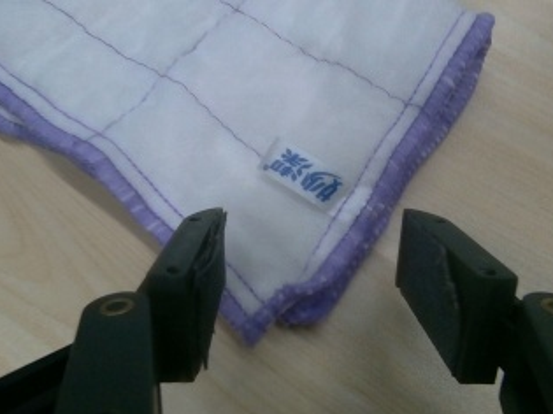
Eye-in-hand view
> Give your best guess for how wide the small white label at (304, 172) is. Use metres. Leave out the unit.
0.015
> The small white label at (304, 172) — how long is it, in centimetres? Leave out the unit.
3.0
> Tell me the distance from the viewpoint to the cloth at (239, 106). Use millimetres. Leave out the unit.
147
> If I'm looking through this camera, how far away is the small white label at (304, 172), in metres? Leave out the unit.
0.133
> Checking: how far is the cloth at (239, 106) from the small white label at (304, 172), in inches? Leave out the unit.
1.5
